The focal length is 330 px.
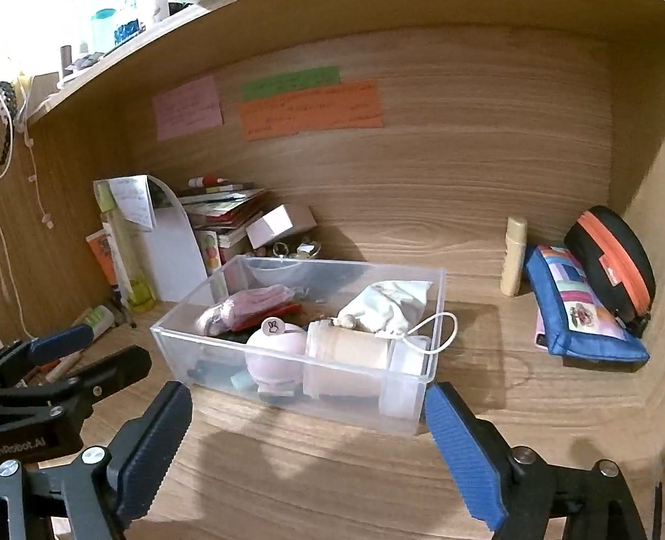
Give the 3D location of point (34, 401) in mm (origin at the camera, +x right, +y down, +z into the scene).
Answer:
(-130, 55, 92)

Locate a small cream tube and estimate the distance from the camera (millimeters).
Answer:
[514, 254], 365 millimeters

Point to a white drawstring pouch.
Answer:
(390,300)

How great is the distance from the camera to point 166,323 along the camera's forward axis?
29.7 centimetres

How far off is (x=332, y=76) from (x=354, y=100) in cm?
4.5

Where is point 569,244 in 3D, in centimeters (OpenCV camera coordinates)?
(29.2, -3.9, 33.3)

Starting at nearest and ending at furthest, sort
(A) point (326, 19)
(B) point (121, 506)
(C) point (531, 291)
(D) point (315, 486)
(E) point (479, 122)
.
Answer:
(B) point (121, 506)
(D) point (315, 486)
(A) point (326, 19)
(E) point (479, 122)
(C) point (531, 291)

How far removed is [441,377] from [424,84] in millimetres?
339

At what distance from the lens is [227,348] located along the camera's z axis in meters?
0.255

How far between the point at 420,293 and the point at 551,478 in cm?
26.7

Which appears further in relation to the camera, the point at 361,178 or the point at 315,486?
the point at 361,178

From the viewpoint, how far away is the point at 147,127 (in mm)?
497

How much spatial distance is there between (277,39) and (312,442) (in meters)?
0.444

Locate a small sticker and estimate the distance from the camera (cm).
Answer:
(272, 326), 28.1 cm

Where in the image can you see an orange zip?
(609, 260)

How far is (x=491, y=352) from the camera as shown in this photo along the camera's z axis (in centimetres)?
31.3

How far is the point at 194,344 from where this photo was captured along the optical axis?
0.270 m

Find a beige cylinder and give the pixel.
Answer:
(347, 354)

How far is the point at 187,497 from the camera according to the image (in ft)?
0.642

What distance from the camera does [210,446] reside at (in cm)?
24.5

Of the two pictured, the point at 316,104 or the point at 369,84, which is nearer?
the point at 369,84

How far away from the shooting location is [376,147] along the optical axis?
418 millimetres

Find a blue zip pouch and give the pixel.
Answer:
(576, 314)
